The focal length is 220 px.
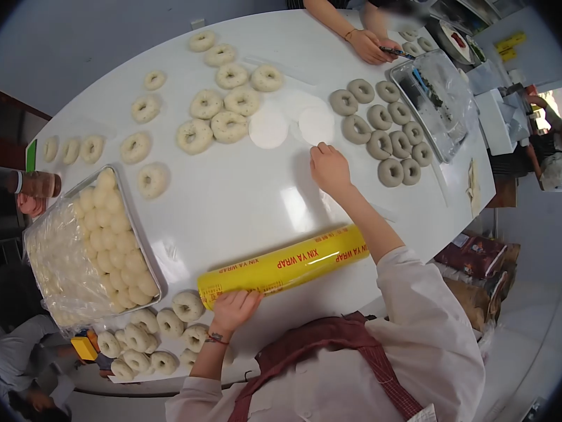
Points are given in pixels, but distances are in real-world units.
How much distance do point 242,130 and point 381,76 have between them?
53.9 centimetres

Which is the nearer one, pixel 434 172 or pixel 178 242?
pixel 178 242

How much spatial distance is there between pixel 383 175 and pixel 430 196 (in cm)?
23.3

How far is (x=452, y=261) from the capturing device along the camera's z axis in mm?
1381

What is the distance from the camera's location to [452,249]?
1396 millimetres

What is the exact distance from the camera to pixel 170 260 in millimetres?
502

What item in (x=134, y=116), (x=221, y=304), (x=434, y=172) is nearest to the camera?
(x=221, y=304)

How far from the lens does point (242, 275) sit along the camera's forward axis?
17.73 inches

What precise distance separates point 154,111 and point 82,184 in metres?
0.301

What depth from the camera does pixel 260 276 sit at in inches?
17.69

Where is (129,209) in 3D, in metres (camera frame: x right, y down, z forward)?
(-0.388, -0.005, 0.457)

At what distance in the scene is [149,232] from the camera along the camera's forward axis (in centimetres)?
48.2

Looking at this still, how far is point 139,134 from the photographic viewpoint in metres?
0.459

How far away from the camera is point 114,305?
0.431m

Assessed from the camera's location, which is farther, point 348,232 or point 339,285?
point 339,285

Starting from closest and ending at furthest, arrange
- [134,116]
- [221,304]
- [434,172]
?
[221,304] < [134,116] < [434,172]

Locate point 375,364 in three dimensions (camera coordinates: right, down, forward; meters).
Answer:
(0.115, 0.182, 0.192)

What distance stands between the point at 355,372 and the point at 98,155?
0.729 meters

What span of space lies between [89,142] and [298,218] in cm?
64.9

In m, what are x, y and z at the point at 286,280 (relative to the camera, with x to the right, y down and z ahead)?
(0.012, 0.151, 0.457)

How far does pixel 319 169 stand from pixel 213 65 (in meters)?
0.412

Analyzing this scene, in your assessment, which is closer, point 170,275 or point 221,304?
point 221,304

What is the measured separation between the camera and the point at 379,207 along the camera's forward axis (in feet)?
1.984
